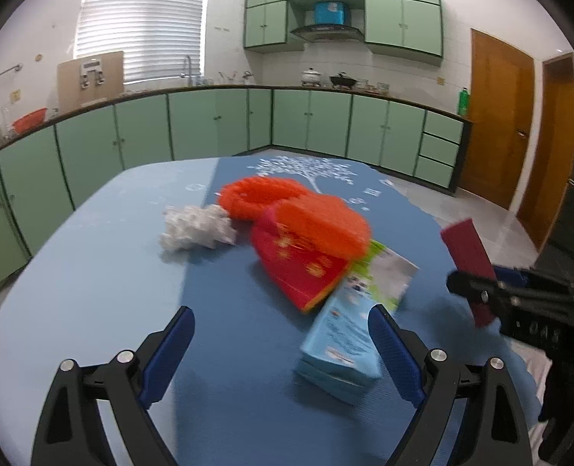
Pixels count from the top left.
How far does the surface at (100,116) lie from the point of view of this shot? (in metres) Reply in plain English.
Close to 0.970 m.
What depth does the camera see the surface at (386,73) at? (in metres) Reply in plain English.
That's 2.002 m.
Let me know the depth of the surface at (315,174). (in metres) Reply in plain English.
I'd say 0.422 m.
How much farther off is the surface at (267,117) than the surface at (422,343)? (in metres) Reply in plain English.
I'd say 2.344 m.
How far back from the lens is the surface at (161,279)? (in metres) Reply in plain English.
0.186 m from the camera.
